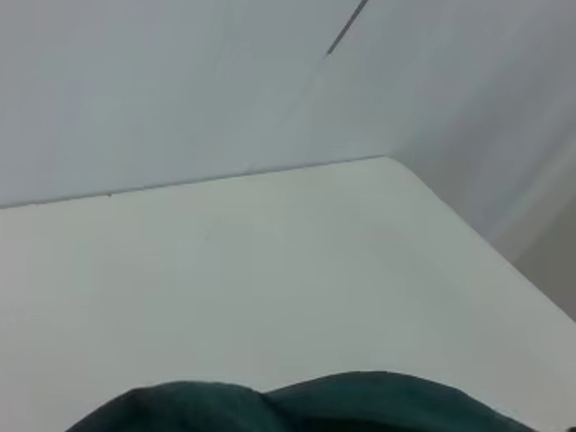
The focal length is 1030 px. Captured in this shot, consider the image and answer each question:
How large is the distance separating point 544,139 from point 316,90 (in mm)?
621

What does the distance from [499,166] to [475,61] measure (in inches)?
13.10

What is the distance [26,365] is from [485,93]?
23.50 inches

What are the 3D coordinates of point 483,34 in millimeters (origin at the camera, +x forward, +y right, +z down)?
(827, 153, -142)

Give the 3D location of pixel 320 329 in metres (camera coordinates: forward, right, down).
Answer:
(0.623, 0.020, 0.069)

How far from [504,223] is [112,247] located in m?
0.972

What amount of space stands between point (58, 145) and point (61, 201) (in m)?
0.052

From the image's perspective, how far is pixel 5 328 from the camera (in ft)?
1.524

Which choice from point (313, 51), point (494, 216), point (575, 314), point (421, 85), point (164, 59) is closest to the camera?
point (164, 59)

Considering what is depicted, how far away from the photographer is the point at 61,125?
0.510 metres

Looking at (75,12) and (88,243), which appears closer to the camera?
(75,12)

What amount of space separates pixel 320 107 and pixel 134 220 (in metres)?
0.181

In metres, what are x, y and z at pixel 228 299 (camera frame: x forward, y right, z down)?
(0.591, -0.034, 0.048)

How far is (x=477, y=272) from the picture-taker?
82.3 centimetres

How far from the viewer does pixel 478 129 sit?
1.013 m

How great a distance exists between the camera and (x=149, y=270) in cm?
56.6

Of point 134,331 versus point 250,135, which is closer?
point 134,331

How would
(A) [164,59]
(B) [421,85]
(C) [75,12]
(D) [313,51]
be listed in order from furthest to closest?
(B) [421,85], (D) [313,51], (A) [164,59], (C) [75,12]

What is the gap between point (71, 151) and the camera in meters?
0.533

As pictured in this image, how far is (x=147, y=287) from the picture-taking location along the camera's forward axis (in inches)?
21.75

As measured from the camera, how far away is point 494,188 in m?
1.249

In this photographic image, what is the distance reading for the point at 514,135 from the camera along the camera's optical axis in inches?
44.37

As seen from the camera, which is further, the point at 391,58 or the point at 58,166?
the point at 391,58
